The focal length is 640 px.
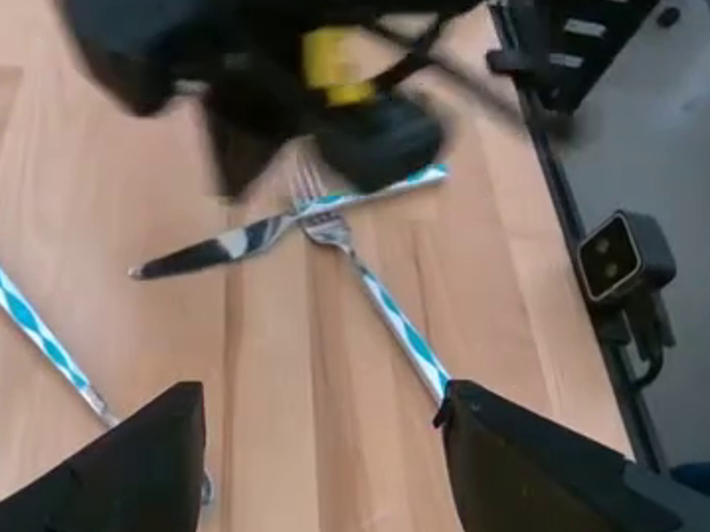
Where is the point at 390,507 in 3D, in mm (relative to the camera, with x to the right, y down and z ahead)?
(17, 118, 312)

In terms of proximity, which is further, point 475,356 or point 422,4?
point 475,356

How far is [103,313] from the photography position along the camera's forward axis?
0.325 meters

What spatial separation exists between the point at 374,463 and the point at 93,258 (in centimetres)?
18.8

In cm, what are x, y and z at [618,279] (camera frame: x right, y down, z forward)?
(15.5, 0.9, 40.6)

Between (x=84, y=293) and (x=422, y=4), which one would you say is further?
(x=84, y=293)

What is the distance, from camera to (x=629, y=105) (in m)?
1.988

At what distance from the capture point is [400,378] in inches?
14.04

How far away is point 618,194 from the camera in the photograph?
1.737m

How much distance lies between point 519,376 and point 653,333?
0.084m

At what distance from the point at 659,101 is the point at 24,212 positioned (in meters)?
2.056

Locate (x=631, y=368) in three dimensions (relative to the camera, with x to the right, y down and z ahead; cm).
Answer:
(16.4, 6.3, 40.5)

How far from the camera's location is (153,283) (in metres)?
0.345

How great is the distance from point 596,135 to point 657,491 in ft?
6.321

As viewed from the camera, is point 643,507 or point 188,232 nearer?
point 643,507

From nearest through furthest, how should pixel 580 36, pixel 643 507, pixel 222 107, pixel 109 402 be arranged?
pixel 643 507
pixel 222 107
pixel 109 402
pixel 580 36

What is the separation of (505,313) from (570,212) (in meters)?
0.112

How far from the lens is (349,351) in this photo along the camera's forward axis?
0.357 m

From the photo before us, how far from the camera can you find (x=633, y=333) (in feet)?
1.329

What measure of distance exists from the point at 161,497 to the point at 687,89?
7.732 ft

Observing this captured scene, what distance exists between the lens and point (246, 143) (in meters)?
0.282

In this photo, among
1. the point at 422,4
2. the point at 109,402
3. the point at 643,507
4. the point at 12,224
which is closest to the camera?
the point at 643,507

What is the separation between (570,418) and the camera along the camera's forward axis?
374 mm
